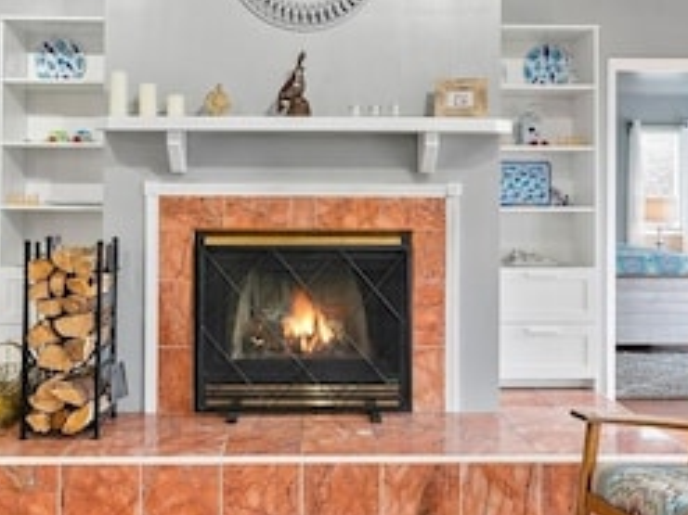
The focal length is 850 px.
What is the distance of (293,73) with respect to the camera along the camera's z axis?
3.80 m

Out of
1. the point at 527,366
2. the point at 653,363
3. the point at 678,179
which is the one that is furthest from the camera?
the point at 678,179

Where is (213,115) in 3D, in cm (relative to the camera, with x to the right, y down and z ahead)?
(-58, -64, 370)

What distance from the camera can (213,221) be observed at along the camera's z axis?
3.87 m

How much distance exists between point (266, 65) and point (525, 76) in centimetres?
182

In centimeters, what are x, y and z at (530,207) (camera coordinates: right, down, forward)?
(108, -31, 499)

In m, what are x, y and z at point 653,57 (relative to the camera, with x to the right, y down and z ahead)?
(1.82, -1.20, 5.01)

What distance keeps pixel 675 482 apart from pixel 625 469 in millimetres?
232

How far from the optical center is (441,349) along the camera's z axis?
13.1 feet

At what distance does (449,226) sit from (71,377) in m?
1.79

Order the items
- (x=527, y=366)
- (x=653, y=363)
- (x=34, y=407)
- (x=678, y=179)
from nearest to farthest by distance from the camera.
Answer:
(x=34, y=407) → (x=527, y=366) → (x=653, y=363) → (x=678, y=179)

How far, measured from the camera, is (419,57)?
3.89m

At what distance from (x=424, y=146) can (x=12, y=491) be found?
7.12 feet

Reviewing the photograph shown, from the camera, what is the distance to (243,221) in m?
3.89

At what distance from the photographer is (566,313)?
196 inches

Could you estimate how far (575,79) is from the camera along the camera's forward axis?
197 inches

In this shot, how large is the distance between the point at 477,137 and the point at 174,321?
1628mm

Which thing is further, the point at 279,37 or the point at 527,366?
the point at 527,366

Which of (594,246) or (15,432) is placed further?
(594,246)

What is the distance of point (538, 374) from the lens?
498 centimetres

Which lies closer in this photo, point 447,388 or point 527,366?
point 447,388

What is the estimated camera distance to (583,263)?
5034 mm

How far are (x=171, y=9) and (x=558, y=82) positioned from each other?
2.36m
